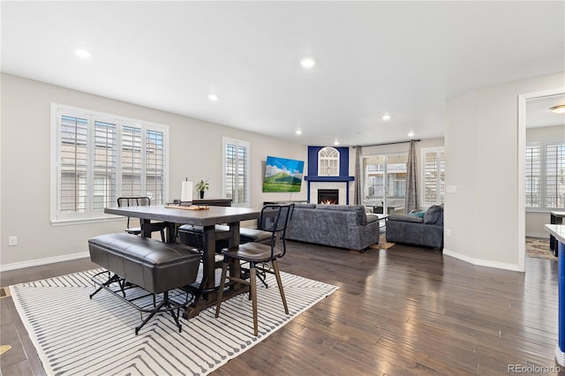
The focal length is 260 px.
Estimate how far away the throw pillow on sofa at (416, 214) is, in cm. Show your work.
Edges: (409, 213), (424, 215)
Real size ≈ 32.5 cm
Size in the image = sqrt((424 - 409)^2 + (215 - 213)^2) = 15 px
Depth = focal length * real size / size in the image = 260 * 32.5 / 15 = 563.3 cm
